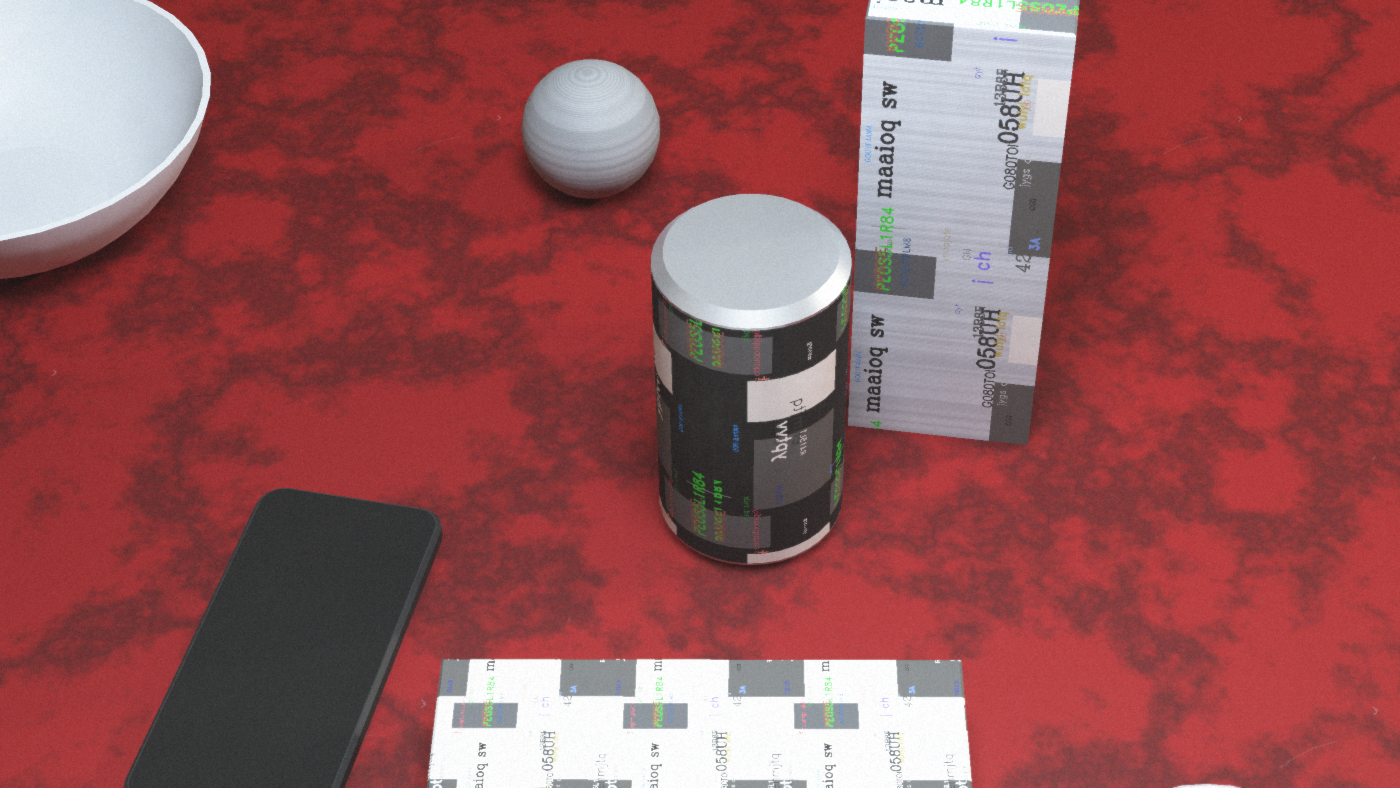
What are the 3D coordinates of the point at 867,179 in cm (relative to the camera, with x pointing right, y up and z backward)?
(5.7, 7.3, -80.5)

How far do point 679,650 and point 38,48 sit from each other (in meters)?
0.416

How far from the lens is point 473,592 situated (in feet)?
2.738

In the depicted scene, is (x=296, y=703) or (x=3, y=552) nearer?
(x=296, y=703)

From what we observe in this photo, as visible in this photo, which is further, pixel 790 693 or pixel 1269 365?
pixel 1269 365

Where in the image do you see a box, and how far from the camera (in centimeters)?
(956, 211), 80.9 centimeters

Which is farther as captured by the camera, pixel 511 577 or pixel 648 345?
pixel 648 345

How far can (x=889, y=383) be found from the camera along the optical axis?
87.1 cm

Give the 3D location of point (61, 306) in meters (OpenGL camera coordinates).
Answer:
(-0.254, 0.035, -0.944)

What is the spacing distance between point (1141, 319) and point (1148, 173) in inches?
3.58

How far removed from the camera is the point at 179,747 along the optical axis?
30.63 inches

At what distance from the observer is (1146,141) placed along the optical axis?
1.009 metres

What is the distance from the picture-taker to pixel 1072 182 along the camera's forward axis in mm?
990

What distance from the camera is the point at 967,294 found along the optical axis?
2.736 ft

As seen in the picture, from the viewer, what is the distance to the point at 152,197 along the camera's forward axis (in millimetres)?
929

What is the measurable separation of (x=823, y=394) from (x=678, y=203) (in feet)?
0.702

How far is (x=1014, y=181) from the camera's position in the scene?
79.5cm

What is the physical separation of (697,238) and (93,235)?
0.269 meters
